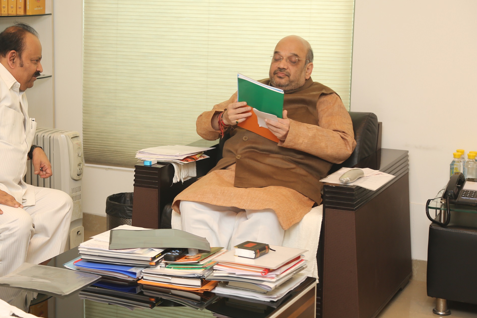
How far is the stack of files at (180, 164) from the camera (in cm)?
265.0
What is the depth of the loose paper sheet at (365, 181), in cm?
233.4
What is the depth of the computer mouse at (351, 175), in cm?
226.2
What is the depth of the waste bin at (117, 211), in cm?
294.9
